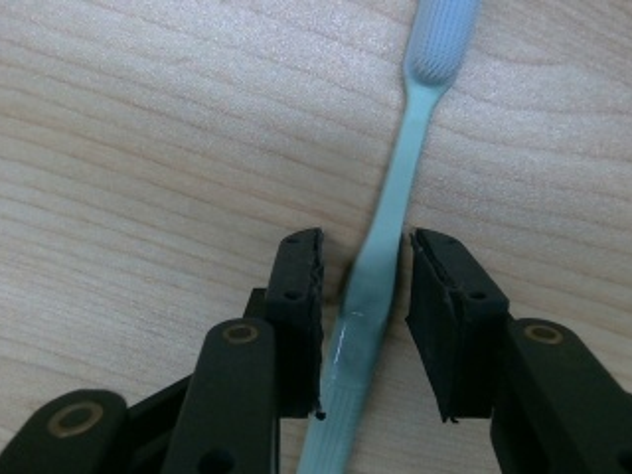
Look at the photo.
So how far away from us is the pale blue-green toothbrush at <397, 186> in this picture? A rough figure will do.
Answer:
Somewhere near 10 centimeters.
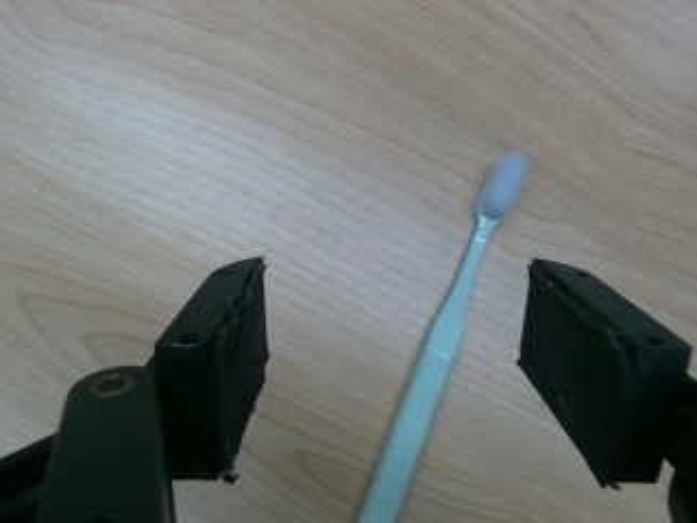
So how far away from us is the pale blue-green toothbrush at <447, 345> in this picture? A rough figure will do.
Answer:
Somewhere near 18 centimeters.
